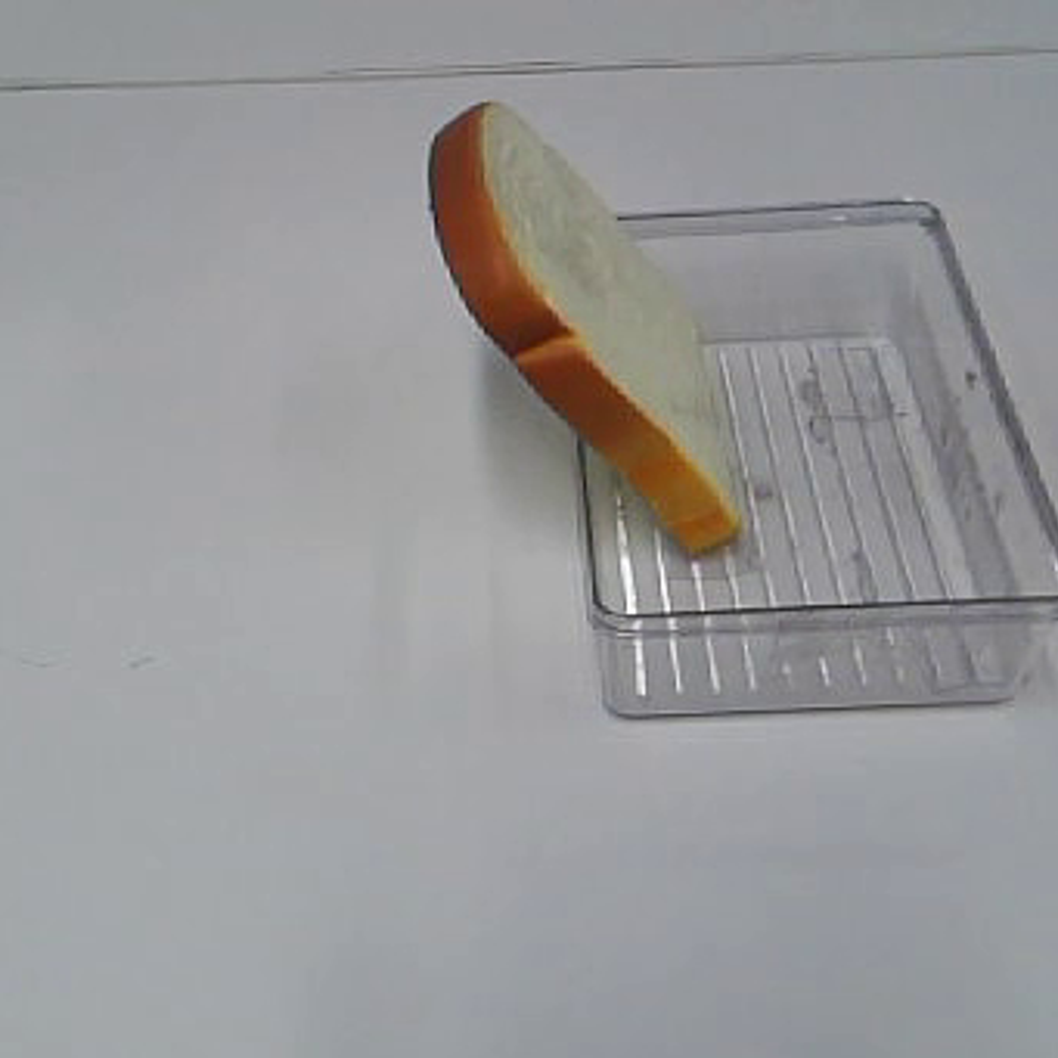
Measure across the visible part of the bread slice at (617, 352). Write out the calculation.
True span ≈ 14.1 cm
Edges: (436, 139), (733, 488)
Span in the image = √((733 - 436)² + (488 - 139)²) = 458 px
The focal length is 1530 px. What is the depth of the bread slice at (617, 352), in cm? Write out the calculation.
Distance = focal length · true span / span in the image = 1530 · 14.1 / 458 = 47.1 cm
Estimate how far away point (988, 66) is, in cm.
68.6
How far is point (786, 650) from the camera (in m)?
0.436
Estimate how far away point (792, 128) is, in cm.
66.0
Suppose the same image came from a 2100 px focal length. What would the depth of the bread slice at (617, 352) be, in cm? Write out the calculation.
Distance = focal length · true span / span in the image = 2100 · 14.1 / 458 = 64.7 cm
